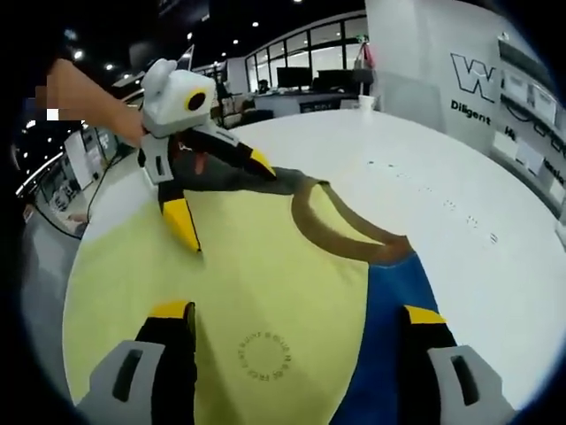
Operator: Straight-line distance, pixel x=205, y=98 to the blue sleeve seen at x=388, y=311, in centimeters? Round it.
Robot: 25 cm.
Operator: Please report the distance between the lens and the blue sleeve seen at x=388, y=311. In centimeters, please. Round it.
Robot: 11 cm.
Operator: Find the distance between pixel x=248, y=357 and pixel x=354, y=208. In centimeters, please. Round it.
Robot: 17 cm.
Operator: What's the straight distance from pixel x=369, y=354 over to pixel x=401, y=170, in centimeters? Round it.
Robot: 28 cm.
